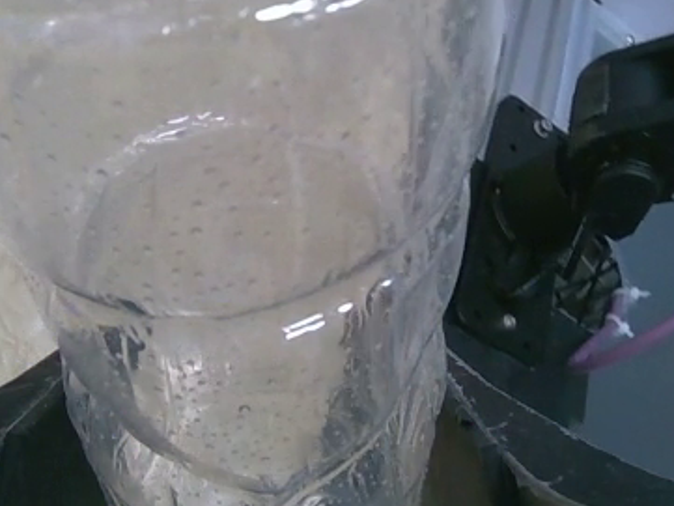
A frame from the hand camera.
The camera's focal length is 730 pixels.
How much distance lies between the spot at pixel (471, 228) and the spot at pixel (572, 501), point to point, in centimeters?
Somewhere around 41.5 cm.
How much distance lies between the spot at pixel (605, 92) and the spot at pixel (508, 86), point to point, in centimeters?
Somewhere around 16.5 cm.
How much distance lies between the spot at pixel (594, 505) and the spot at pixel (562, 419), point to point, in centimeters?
Somewhere around 41.8 cm.
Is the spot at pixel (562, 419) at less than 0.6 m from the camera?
Yes
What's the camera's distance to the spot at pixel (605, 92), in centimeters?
39.8 cm or so.
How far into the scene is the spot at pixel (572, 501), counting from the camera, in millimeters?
66 mm, roughly.
